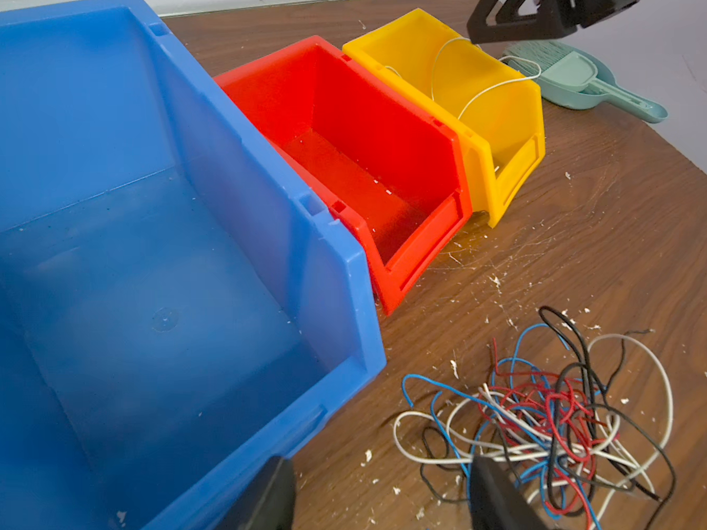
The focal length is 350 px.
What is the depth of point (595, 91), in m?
0.486
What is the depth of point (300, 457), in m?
0.209
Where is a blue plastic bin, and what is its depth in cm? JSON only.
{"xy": [125, 334], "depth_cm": 21.9}
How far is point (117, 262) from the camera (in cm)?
24.0
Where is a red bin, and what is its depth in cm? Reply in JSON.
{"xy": [371, 150], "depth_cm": 31.3}
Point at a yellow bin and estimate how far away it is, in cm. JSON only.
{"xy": [500, 126], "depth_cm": 35.9}
